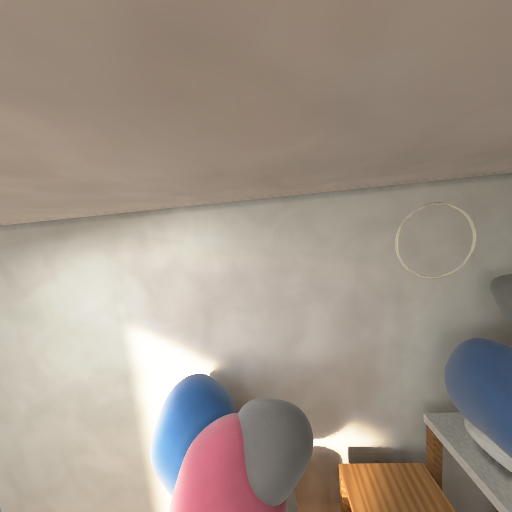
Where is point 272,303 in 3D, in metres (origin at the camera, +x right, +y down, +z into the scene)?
(0.121, 0.350, 1.466)

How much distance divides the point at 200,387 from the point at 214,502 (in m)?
0.509

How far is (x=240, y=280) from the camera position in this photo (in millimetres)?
1461

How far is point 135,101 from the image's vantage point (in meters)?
0.342

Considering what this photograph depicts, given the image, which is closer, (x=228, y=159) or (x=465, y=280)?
(x=228, y=159)

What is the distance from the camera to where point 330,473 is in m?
1.594

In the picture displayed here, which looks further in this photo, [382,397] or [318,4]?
[382,397]

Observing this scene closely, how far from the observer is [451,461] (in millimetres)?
1521

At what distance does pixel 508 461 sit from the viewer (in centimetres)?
96.9

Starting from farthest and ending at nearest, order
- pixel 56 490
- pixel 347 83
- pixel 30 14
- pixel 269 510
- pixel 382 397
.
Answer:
pixel 56 490, pixel 382 397, pixel 269 510, pixel 347 83, pixel 30 14

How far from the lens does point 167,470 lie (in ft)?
3.163

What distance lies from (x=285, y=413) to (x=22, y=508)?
9.542ft

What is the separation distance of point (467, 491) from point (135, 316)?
114.35 inches

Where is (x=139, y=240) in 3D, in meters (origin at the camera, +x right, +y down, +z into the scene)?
(-0.862, -0.115, 1.473)

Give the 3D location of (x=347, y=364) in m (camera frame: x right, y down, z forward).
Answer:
(0.682, 0.809, 1.484)

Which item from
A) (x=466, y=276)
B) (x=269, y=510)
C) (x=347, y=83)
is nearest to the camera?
(x=347, y=83)

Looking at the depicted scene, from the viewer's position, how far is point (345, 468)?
1.359 metres

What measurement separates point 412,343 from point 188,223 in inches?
72.21

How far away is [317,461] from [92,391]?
191.1 centimetres

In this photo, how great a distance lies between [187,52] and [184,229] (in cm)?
125.9

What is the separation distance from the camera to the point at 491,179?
1.287m

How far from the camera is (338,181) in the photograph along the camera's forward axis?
1079 millimetres
